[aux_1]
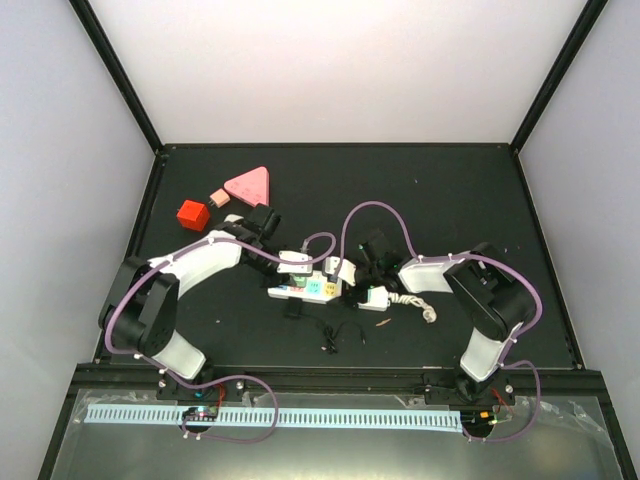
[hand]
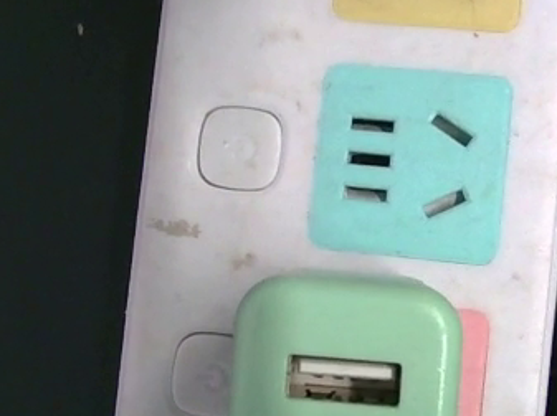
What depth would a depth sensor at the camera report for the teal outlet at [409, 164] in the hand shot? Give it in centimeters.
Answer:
11.4 cm
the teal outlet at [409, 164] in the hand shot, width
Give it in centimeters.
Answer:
3.3 cm
